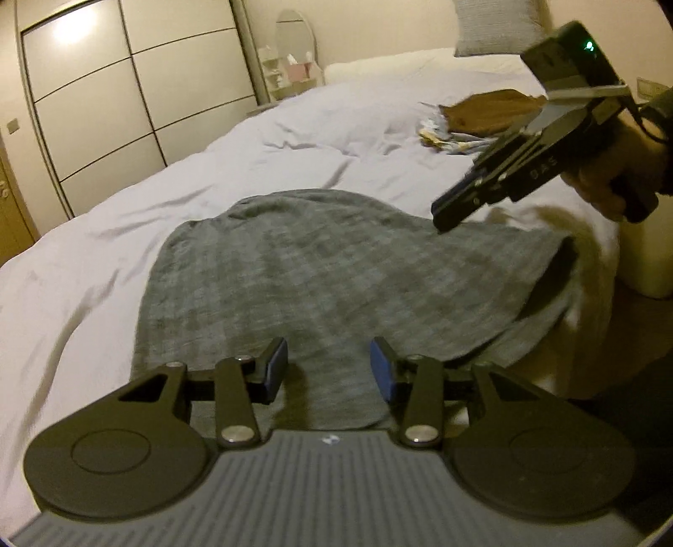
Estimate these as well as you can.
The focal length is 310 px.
**How far does the grey pillow lie from the point of view of this shot, in m? It may not be in the frame, in which case answer null.**
approx. 0.778 meters

**From this vantage point, how far off is the white bed at (105, 252), in m? It may not be in the frame, in which case answer null.**
approx. 0.450 meters

**From this vantage point, how far off is pixel (328, 419), in m?**
approx. 0.129 meters

**how far away is pixel (206, 104) from the brown garment at (492, 110)
(Unit: m)
It may not be in the frame, in which case answer null.**
approx. 1.982 meters

**Which is farther from the spot the photo was taken from, pixel (268, 147) or the wardrobe at (125, 105)? It may not be in the frame, in which case answer null.**
the wardrobe at (125, 105)

